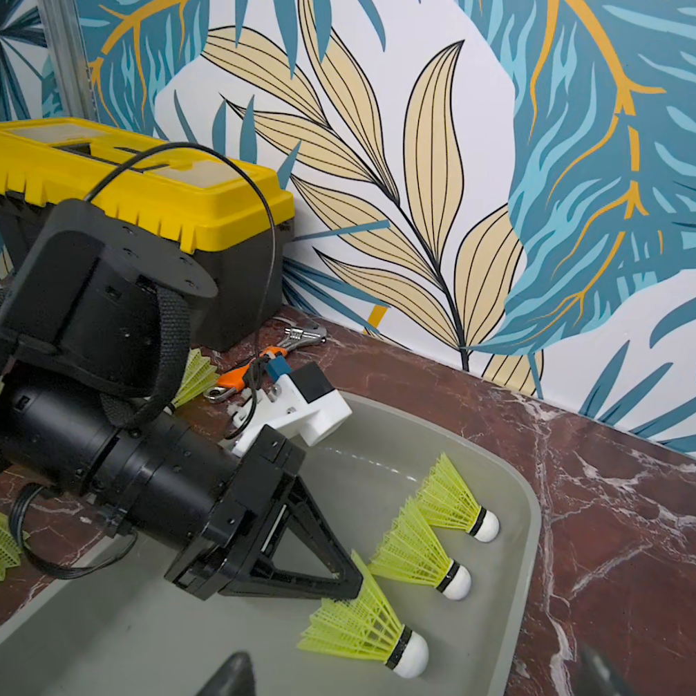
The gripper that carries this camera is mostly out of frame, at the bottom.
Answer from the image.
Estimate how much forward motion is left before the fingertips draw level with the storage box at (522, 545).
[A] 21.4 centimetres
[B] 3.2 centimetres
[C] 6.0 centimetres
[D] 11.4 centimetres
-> A
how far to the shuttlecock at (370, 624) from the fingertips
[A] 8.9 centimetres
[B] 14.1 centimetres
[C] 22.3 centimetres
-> C
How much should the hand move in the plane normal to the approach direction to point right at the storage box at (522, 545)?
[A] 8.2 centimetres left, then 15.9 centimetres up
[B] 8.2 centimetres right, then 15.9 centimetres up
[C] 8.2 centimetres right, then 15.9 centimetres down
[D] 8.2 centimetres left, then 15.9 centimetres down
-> C
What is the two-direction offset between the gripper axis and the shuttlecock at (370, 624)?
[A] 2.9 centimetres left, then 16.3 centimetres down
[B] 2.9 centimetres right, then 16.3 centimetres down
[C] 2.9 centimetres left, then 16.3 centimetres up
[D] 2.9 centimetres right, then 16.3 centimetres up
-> A
